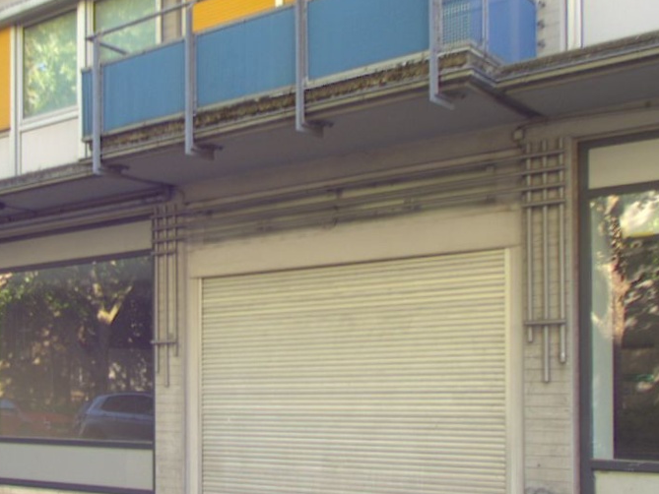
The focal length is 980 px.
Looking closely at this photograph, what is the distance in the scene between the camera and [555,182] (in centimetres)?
844

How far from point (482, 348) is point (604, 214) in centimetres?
144

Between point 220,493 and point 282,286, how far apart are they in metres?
2.18

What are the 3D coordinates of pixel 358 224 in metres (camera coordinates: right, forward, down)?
(0.24, 9.48, -0.19)

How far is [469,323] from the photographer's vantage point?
8.83 meters

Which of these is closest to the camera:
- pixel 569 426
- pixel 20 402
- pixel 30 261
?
pixel 569 426

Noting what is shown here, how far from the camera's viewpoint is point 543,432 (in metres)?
8.29

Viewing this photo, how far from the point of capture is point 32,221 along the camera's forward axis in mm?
11462

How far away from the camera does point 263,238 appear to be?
9983mm

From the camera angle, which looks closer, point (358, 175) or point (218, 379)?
point (358, 175)

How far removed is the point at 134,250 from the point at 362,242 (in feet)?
9.43

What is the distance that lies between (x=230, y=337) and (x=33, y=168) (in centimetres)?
368

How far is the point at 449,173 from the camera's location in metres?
9.08

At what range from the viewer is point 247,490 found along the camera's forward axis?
9.79 m

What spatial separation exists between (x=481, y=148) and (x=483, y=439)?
2.40 m

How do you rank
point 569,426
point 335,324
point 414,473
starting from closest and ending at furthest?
point 569,426
point 414,473
point 335,324

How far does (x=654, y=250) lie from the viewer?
13245 millimetres

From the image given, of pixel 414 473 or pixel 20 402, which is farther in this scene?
pixel 20 402

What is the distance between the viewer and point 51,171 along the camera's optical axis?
11.8m

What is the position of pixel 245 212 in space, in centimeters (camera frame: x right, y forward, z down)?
(-85, 1003, -34)

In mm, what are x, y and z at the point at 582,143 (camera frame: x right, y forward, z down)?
(1945, 8496, -765)

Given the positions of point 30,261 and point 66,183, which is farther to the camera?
point 30,261

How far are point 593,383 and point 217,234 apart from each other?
398cm
